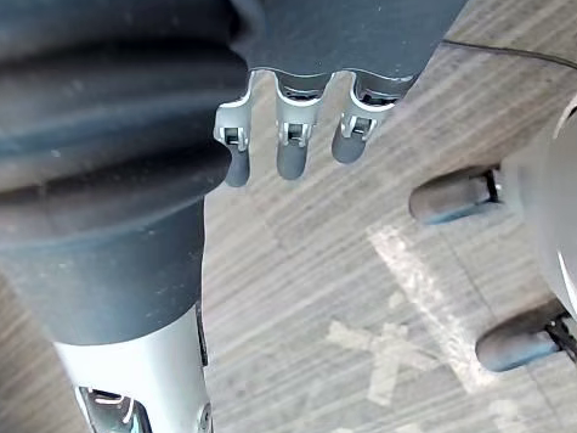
### Tell me if the point at (457, 315) is beyond 100 cm from the camera. Reply YES or NO.
NO

### From where the camera sits, does the point at (318, 327) lie nearer than the point at (304, 128)? Reply YES or NO.
NO

### I want the one farther from the camera, the point at (43, 359) or the point at (254, 423).
the point at (43, 359)

### depth of the point at (424, 248)
I need it in cm.
63.8 cm

### How far does the camera sit from the point at (465, 48) in cm?
60.2 cm

